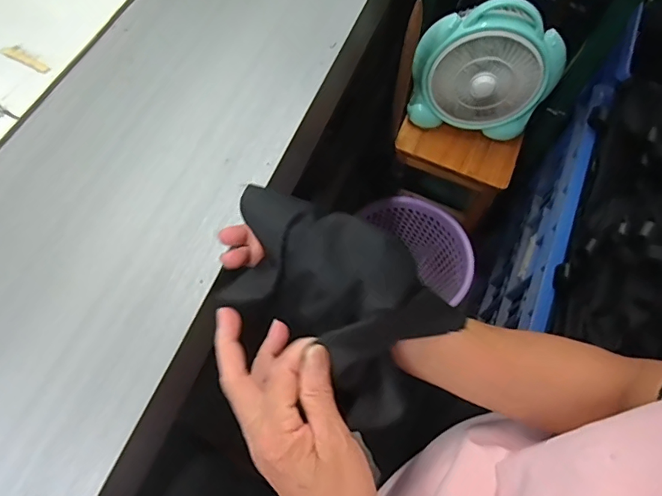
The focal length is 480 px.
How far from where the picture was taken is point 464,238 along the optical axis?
1.012 metres

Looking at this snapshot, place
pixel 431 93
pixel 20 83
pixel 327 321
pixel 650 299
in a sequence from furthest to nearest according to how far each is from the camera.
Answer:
pixel 431 93, pixel 650 299, pixel 20 83, pixel 327 321

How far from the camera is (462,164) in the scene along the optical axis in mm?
908

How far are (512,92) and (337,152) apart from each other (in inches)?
14.05

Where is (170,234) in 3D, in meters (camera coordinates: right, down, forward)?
(-0.168, -0.014, 0.496)

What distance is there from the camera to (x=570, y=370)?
0.371m

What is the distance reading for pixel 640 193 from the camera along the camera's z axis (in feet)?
2.603

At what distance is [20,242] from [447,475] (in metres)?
0.454

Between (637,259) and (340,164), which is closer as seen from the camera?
(637,259)

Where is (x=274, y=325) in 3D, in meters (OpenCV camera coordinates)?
(-0.042, 0.057, 0.358)

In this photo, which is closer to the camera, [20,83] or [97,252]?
[97,252]

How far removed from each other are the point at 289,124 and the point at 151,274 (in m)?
0.225

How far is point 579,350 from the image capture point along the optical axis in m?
0.390

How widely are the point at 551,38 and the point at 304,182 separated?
516mm

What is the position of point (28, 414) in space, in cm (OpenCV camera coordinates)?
(-26.7, 14.7, 41.6)

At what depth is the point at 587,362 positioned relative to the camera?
378 millimetres

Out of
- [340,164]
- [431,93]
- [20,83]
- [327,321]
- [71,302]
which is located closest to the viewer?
[327,321]

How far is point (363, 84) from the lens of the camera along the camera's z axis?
3.141ft

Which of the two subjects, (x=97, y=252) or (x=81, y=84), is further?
(x=81, y=84)

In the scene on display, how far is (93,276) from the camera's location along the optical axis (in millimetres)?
477

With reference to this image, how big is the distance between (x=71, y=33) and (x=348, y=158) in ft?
1.939

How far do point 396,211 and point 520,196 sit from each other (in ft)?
1.034

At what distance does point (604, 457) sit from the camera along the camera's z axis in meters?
0.260
